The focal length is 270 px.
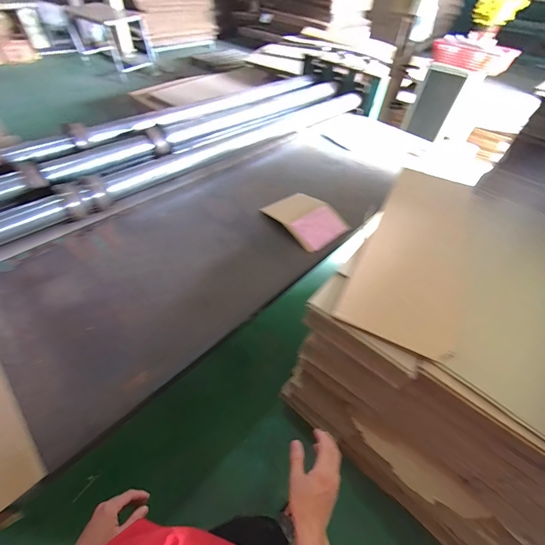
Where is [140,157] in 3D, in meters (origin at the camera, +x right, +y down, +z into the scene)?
(-0.570, -0.498, 1.181)

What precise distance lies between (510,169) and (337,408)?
1.125 meters

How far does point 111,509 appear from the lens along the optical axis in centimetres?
48.8

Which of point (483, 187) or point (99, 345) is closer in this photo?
point (99, 345)

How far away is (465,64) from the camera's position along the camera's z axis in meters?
1.822

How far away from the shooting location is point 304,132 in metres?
1.634

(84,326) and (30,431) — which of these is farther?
(84,326)

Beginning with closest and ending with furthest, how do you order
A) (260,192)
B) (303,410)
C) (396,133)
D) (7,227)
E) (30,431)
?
(30,431)
(7,227)
(303,410)
(260,192)
(396,133)

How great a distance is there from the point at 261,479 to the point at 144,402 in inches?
29.38

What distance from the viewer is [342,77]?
1914 mm

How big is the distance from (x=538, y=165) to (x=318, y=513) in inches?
51.92

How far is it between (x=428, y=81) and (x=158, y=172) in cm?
190.3

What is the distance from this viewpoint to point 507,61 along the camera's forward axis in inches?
68.65

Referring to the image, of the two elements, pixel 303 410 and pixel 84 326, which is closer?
pixel 84 326

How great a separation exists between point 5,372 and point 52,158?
2.496 ft

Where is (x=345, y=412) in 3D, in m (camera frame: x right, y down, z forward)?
(0.259, 0.496, 0.968)

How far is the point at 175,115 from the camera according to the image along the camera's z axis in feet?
4.416

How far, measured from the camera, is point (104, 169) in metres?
1.086

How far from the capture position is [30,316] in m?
0.772

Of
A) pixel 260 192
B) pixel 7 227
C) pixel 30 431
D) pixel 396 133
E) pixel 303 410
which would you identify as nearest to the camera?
pixel 30 431

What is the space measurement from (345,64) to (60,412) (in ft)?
7.570

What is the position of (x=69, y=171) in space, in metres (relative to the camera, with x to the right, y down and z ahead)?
(-0.768, -0.384, 1.033)

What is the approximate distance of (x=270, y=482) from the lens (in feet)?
3.701
